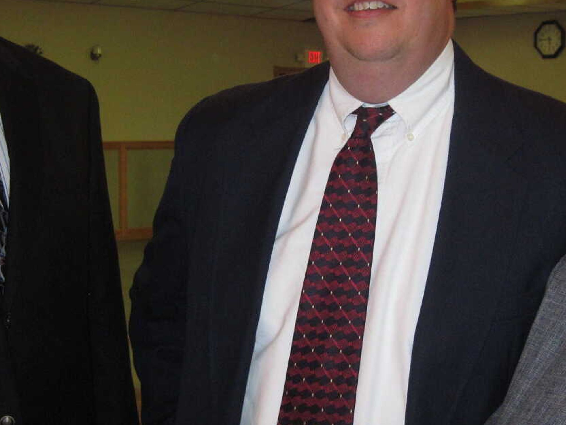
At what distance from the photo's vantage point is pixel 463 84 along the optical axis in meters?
1.63

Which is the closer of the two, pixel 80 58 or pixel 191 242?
pixel 191 242

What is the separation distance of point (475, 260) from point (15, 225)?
911mm

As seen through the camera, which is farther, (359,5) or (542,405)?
(359,5)

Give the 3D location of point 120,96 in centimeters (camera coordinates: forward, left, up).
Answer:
(1323, 256, 184)

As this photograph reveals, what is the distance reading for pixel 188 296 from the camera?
1.69 m

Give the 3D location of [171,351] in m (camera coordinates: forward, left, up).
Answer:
(1.87, 0.25, -0.31)

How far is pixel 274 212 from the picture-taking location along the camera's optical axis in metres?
1.63

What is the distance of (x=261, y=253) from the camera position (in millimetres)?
1596

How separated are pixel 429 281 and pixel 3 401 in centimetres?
86

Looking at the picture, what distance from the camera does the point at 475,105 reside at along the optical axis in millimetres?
1586

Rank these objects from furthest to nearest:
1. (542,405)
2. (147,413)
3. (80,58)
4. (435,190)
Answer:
1. (80,58)
2. (147,413)
3. (435,190)
4. (542,405)

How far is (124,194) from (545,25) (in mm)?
6335

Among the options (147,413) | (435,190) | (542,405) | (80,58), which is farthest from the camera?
(80,58)

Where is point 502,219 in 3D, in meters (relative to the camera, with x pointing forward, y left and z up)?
(1.47, -0.40, -0.01)

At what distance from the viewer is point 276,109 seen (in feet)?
5.79

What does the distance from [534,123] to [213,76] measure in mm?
12919

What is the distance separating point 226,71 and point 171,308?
1278cm

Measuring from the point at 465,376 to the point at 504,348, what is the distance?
0.33 ft

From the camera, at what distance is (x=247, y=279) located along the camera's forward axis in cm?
159

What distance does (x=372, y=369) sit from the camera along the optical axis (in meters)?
1.46

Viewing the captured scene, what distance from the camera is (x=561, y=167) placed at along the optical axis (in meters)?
1.52
